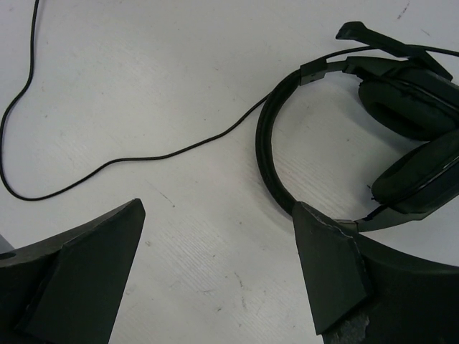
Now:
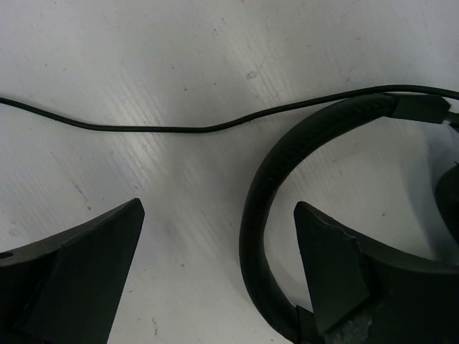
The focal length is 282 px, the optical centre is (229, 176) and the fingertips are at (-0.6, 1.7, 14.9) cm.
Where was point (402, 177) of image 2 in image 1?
[344, 113]
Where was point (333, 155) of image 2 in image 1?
[297, 119]
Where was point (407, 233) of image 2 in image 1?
[369, 145]
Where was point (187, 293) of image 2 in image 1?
[251, 243]
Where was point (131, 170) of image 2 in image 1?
[191, 174]
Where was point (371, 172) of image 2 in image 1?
[325, 119]
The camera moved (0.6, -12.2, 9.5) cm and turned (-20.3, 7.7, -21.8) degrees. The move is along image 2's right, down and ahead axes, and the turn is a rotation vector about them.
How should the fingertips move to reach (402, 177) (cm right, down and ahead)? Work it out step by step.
Same point in image 1: (344, 113)
Lens distortion: small
Corrected for the turn = (344, 113) rotated by (20.3, -7.7, 21.8) degrees = (349, 50)
Shift in y = 50 - 177 = -127 px
Pixels from centre = 50 - 176 = -126 px
Depth = (focal length * move down - pixels from centre * move ahead) / shift = (282 * (-12.2) - (-126) * 9.5) / (-127) = (-3440.4 - (-1197)) / (-127) = -2243.4 / (-127) = 17.7 cm
Right of the camera = (x - centre x) * depth / focal length = (402 - 229) * 17.7 / 282 = 10.9 cm
Down from the camera = (y - centre y) * depth / focal length = (177 - 176) * 17.7 / 282 = 0.1 cm
Offset = (right, down, depth) - fingertips = (10.9, 0.1, 17.7) - (-0.6, 1.7, 14.9) = (11.5, -1.6, 2.8) cm
Would the fingertips close on that exact spot? no
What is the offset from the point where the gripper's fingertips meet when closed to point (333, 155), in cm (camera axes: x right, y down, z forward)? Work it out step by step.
Same point in image 1: (297, 119)
Lens distortion: small
Corrected for the turn = (297, 119) rotated by (20.3, -7.7, 21.8) degrees = (302, 35)
Shift in y = 35 - 155 = -120 px
Pixels from centre = 35 - 176 = -141 px
Depth = (focal length * move down - pixels from centre * move ahead) / shift = (282 * (-12.2) - (-141) * 9.5) / (-120) = (-3440.4 - (-1339.5)) / (-120) = -2100.9 / (-120) = 17.5 cm
Right of the camera = (x - centre x) * depth / focal length = (333 - 229) * 17.5 / 282 = 6.5 cm
Down from the camera = (y - centre y) * depth / focal length = (155 - 176) * 17.5 / 282 = -1.3 cm
Offset = (right, down, depth) - fingertips = (6.5, -1.3, 17.5) - (-0.6, 1.7, 14.9) = (7.1, -3.0, 2.6) cm
Would the fingertips close on that exact spot? no
